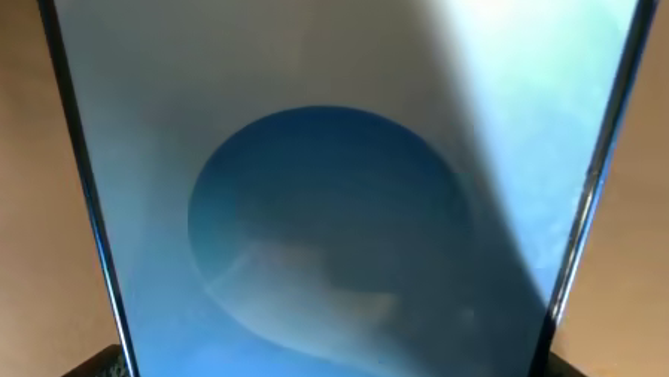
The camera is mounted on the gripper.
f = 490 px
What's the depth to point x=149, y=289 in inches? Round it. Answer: 3 inches
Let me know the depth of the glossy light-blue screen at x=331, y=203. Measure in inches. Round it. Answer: 3 inches
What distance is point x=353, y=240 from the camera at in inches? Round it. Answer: 3 inches
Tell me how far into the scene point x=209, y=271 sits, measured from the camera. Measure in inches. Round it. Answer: 3 inches
